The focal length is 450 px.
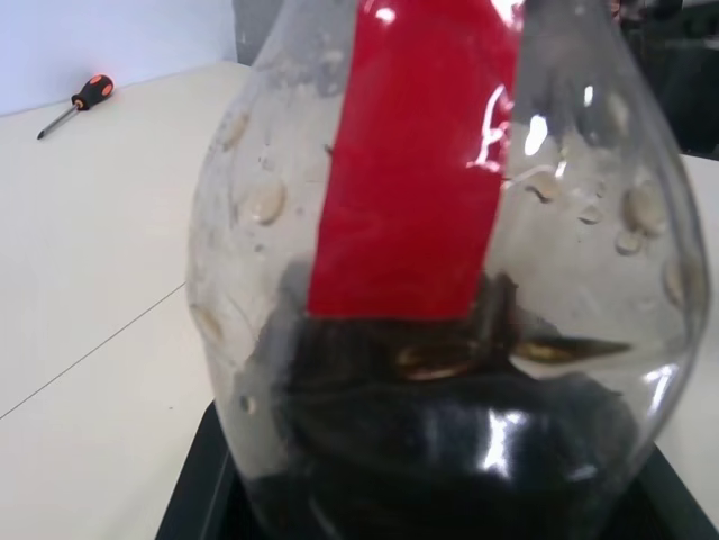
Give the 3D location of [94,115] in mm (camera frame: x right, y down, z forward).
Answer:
(-334, -200, 555)

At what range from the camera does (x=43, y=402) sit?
0.712 ft

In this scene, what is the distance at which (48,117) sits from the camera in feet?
1.776

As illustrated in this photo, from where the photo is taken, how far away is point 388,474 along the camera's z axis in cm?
6.2

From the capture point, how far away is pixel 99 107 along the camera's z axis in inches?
22.80

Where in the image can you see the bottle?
[449,293]

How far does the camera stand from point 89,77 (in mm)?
621

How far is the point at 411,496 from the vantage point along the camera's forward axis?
0.199 feet

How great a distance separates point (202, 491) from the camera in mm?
61

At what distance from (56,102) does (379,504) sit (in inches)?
27.95

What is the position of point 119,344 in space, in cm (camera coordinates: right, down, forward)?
(-13.6, 4.1, 25.0)

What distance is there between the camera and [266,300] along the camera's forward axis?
162 mm
